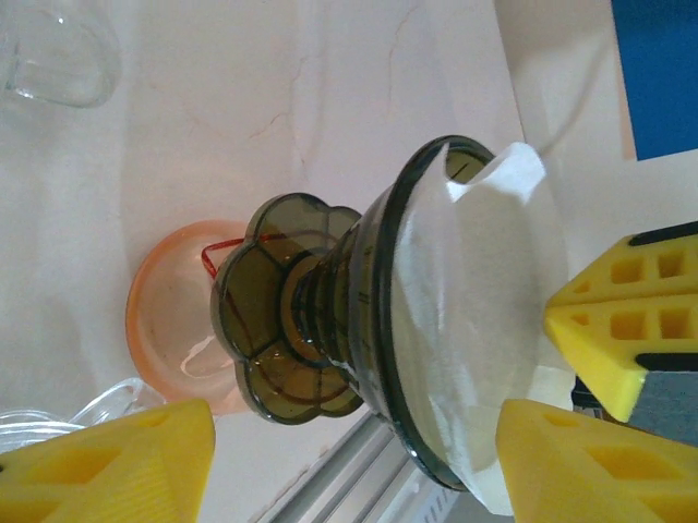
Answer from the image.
If a bug swapped left and right in a detector, which object would it wrongly call the left one, the dark smoked dripper at [327, 316] or the orange cup at [175, 327]?
The dark smoked dripper

Suppose the orange cup at [175, 327] got nudged directly toward the dark smoked dripper at [327, 316]. Would it move to the left or right in the image?
Right

If the only one of the dark smoked dripper at [327, 316] and the orange cup at [175, 327] left unmoved is the one nearest the lens, is the orange cup at [175, 327] left unmoved?
No

